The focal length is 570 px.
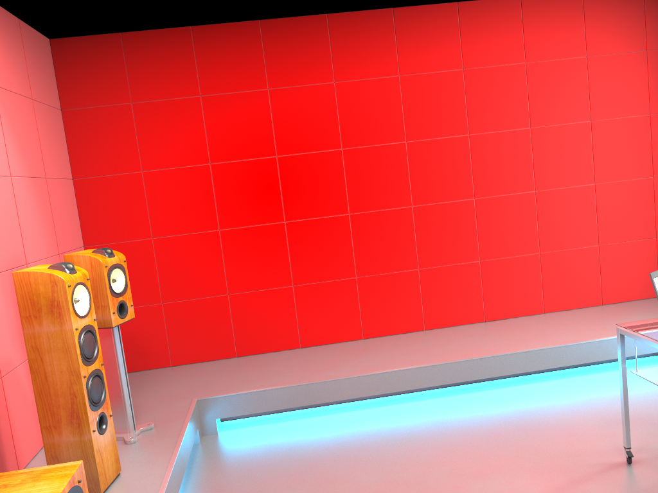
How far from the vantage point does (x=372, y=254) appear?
14.6ft

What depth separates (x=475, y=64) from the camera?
4.38m

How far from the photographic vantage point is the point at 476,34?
4.36 meters

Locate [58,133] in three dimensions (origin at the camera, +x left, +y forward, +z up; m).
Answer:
(1.90, 4.00, 0.79)

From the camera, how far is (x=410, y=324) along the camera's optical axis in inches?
179

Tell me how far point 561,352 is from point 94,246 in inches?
134

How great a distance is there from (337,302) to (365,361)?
63cm

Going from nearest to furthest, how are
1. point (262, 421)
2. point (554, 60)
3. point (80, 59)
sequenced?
point (262, 421) → point (80, 59) → point (554, 60)

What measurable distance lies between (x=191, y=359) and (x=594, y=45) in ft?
13.0

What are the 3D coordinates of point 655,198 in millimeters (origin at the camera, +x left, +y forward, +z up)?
(-2660, 4640, 395)

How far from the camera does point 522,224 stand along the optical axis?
4.55m

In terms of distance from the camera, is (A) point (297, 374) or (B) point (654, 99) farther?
(B) point (654, 99)

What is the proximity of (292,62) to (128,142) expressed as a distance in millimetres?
1343

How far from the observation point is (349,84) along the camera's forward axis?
430 centimetres

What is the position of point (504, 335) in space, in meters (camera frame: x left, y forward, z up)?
(-1.29, 4.19, -0.65)

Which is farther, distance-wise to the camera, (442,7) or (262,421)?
(442,7)

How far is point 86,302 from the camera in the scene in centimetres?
259

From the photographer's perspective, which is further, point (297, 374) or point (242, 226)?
point (242, 226)

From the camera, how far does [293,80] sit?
4.25 m

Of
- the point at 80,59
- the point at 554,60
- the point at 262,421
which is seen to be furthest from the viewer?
the point at 554,60

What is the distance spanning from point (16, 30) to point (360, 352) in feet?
10.1

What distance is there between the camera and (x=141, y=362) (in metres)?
4.35

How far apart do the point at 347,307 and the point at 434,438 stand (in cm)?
144
